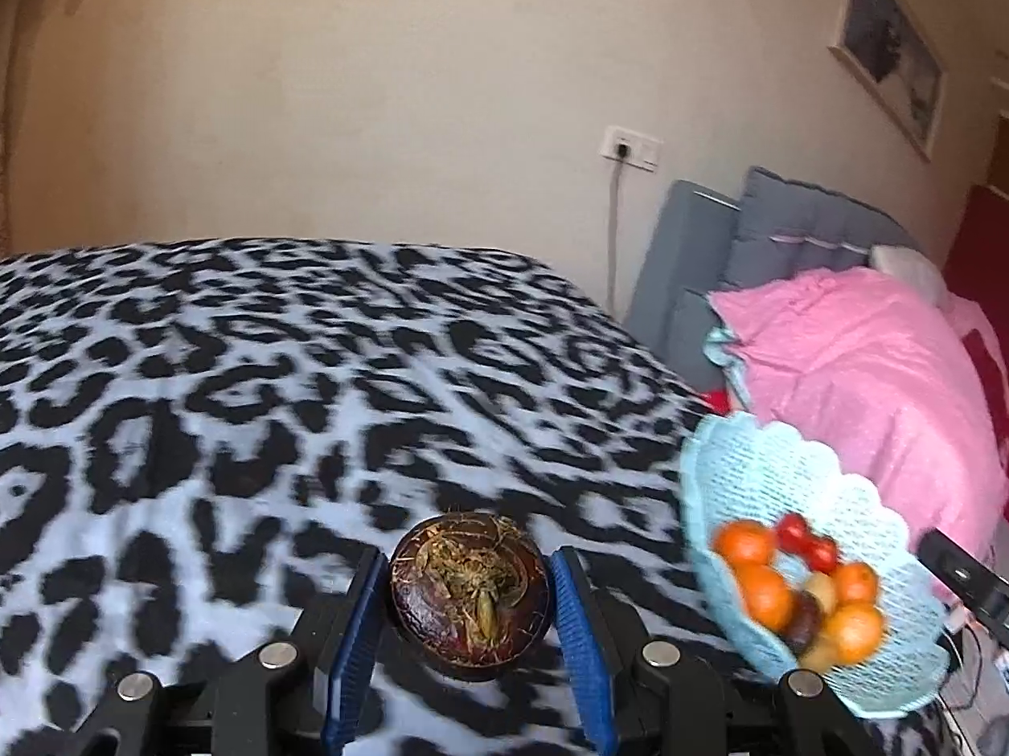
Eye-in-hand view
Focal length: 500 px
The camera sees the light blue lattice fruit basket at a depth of 11.5 in.
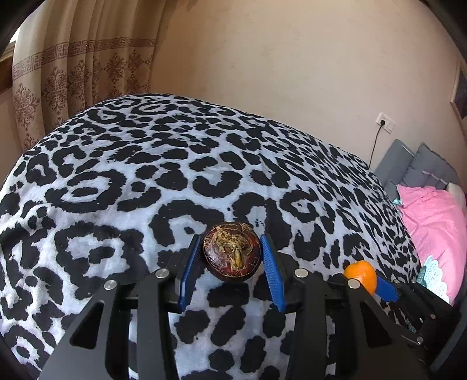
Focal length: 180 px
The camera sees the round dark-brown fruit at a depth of 4.2 in.
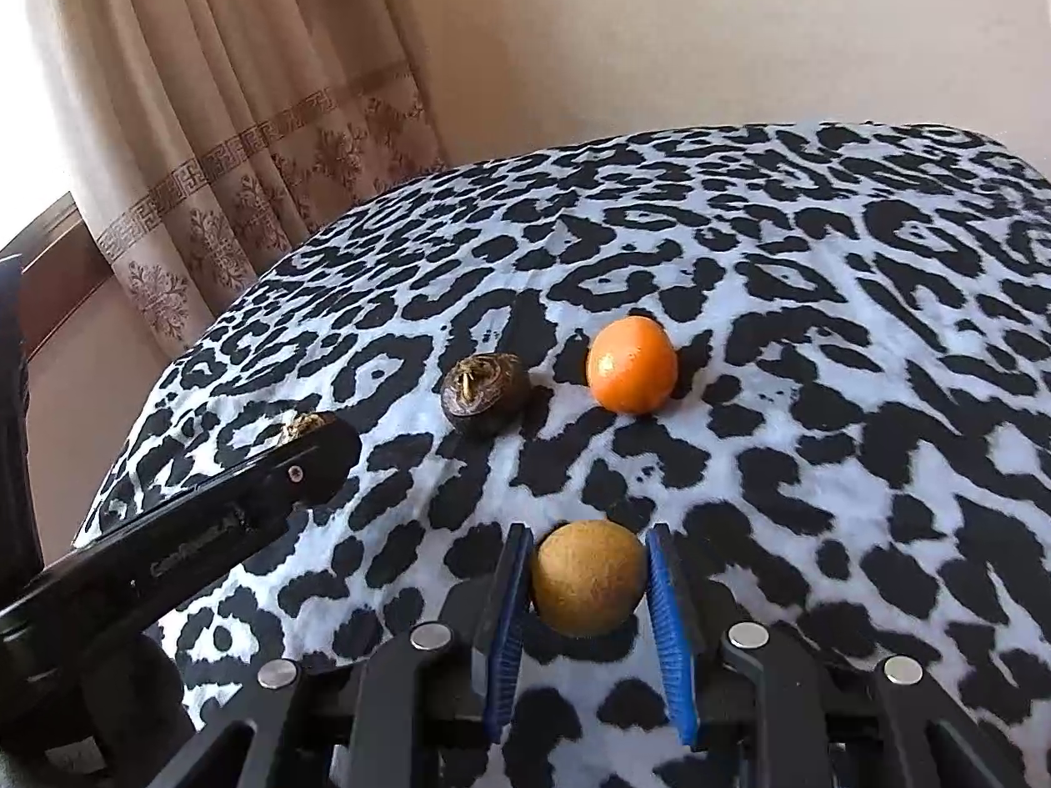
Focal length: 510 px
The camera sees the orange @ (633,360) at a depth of 7.7 in.
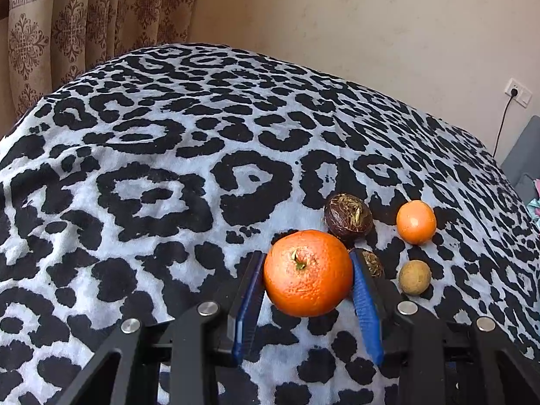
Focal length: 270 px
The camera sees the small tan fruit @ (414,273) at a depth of 7.1 in.
